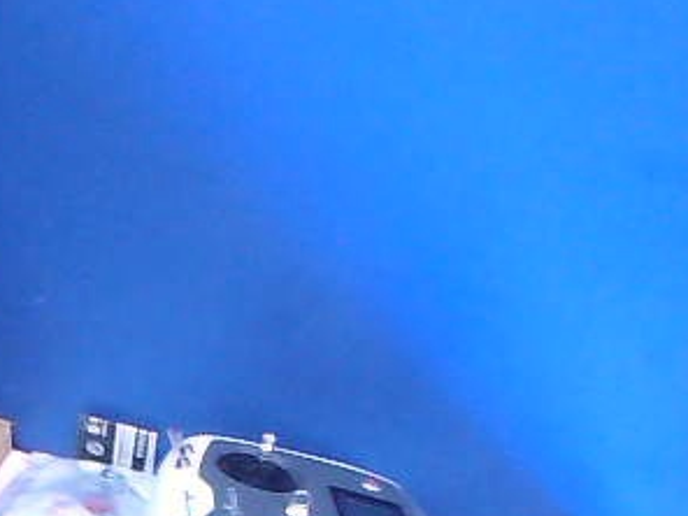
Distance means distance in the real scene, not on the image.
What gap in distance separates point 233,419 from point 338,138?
0.624 ft

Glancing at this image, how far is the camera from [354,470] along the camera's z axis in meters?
0.617

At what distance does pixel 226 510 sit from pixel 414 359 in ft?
0.456

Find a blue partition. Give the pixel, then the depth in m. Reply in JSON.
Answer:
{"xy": [298, 117], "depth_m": 0.544}

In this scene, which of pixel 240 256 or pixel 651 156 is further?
pixel 240 256

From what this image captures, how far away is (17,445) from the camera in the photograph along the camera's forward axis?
66.2cm

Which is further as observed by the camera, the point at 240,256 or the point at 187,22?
the point at 240,256

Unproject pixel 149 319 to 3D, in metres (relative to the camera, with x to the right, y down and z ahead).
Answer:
(-0.113, 0.036, 0.609)

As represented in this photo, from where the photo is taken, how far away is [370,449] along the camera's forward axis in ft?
2.048

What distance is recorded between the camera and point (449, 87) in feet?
1.726

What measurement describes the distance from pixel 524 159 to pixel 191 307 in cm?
20.4

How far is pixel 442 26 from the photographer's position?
51.4 cm

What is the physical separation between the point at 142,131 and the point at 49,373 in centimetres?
17.4

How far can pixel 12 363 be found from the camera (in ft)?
2.090

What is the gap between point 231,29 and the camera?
0.529 m

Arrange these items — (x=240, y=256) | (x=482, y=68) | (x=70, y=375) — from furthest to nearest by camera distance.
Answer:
1. (x=70, y=375)
2. (x=240, y=256)
3. (x=482, y=68)

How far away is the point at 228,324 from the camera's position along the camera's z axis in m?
0.603

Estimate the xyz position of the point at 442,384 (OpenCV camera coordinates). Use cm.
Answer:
(5.4, 7.0, 59.9)
